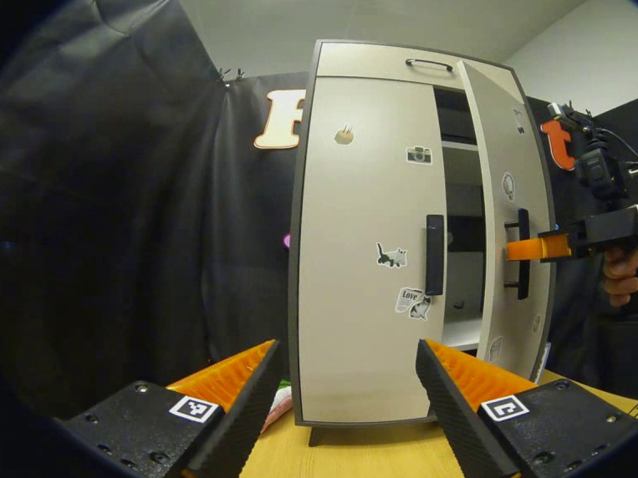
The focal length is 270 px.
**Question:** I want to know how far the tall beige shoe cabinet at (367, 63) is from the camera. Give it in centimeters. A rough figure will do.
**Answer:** 47 cm or so.

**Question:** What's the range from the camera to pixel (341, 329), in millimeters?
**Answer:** Pixel (341, 329) sits about 426 mm away.

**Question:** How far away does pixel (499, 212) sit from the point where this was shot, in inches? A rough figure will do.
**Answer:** Roughly 12 in from the viewpoint.

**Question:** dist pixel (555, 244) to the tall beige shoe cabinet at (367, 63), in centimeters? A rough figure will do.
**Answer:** Roughly 55 cm in a straight line.

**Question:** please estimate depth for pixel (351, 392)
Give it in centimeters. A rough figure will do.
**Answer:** Pixel (351, 392) sits about 42 cm away.

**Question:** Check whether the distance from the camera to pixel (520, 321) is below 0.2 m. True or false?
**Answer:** false

